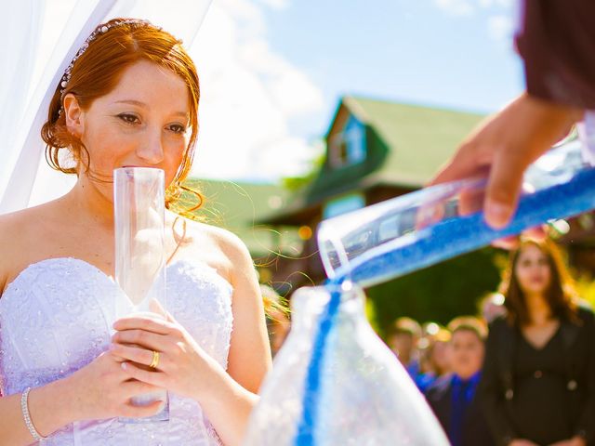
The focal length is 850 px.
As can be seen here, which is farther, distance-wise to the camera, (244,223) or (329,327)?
(244,223)

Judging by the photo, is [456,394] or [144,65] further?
[456,394]

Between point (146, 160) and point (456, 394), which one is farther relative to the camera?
point (456, 394)

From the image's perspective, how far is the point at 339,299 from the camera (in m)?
1.07

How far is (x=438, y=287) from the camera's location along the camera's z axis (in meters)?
23.7

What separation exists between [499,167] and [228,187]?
2.39m

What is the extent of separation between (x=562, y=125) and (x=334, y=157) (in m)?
29.5

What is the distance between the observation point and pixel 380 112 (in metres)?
29.3

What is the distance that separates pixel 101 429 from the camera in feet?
7.00

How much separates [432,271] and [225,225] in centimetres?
2088

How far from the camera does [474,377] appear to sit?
6.82 metres

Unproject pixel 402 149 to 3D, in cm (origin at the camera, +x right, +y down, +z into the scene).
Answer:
(343, -242, 2773)

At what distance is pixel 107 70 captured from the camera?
7.36 ft

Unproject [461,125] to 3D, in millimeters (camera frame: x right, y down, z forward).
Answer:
(5986, -3544, 30844)

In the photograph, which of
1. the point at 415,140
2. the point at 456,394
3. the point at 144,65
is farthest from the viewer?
the point at 415,140

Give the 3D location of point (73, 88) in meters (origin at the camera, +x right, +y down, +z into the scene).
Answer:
(-0.62, -0.37, 2.35)

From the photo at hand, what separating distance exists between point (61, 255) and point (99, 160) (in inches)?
11.3

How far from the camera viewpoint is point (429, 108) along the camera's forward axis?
3144 cm

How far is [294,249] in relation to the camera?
8.93ft

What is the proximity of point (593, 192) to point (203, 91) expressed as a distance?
175 cm

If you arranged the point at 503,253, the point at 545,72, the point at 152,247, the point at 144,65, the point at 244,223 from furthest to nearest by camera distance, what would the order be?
the point at 244,223 → the point at 503,253 → the point at 144,65 → the point at 152,247 → the point at 545,72

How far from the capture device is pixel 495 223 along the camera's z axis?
3.38 feet

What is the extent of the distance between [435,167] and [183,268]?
25.3m
